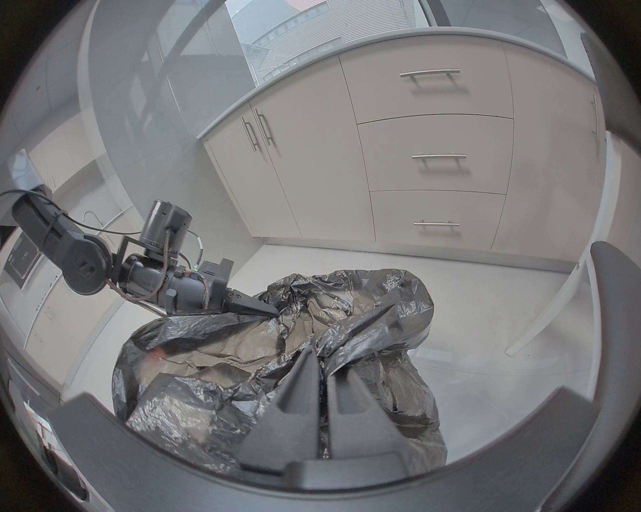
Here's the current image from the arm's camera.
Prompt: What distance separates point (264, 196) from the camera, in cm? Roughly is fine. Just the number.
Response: 80

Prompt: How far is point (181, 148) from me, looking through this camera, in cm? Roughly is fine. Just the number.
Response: 62

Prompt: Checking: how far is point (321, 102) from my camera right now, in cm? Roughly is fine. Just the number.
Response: 42

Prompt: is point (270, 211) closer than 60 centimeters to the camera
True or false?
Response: false

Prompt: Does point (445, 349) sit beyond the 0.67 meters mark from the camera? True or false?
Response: false

